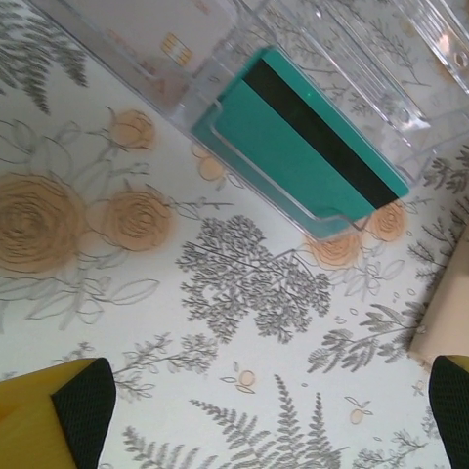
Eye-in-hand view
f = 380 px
After rotating the image 180 degrees, does the chip at (180, 50) appear to the left of the teal card at (300, 147)? no
From the camera's view, the chip at (180, 50) is on which side of the wallet at (466, 294): right or left? left
Moving straight from the camera at a steady speed, which of the chip at (180, 50) or the wallet at (466, 294) would be reached later? the wallet
If a reach ended at the wallet at (466, 294) instead of the teal card at (300, 147), which way must the arm go to fix it, left or right? left
